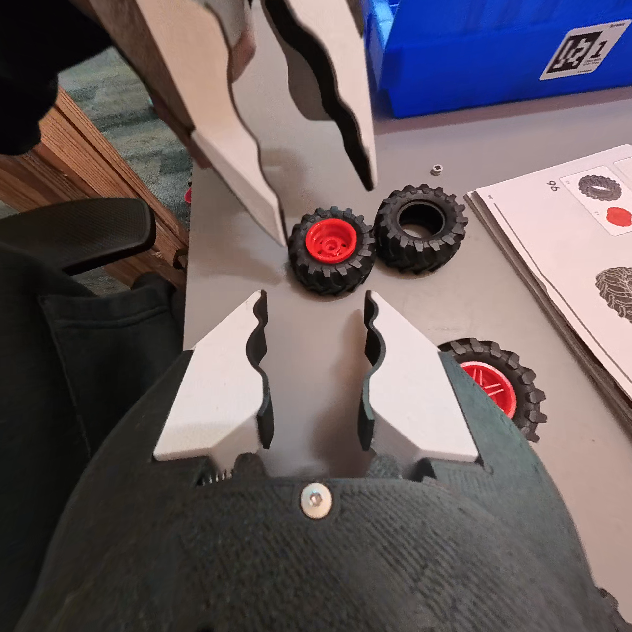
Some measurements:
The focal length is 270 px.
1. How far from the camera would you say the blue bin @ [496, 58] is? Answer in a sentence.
That's 7.6 inches.
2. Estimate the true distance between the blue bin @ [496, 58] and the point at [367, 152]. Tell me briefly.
About 5.9 inches, straight-line.
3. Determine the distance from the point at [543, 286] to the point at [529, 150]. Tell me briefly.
About 4.8 inches.
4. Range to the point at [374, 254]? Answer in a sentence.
Its depth is about 6.5 inches.
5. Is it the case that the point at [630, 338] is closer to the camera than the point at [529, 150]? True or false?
true
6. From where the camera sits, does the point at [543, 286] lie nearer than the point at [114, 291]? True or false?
true
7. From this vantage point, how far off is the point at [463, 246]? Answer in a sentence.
It's roughly 7.1 inches from the lens.
